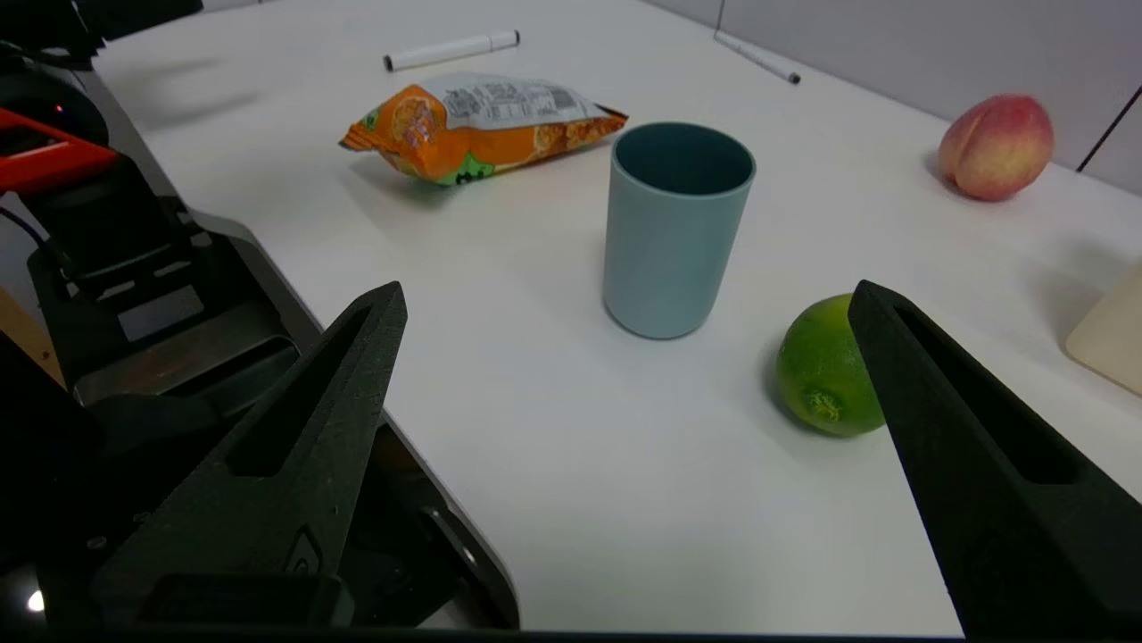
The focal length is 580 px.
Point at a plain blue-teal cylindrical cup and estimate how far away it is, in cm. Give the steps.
Position in the image: (680, 163)
Endpoints: (670, 337), (686, 123)
Size in the image = √((686 − 670)² + (337 − 123)²) = 215 px
Physical size ≈ 11.9 cm
Depth = focal length × physical size / size in the image = 580 × 11.9 / 215 = 32.1 cm
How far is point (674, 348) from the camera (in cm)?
34.1
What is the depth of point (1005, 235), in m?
0.43
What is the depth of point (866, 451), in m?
0.30
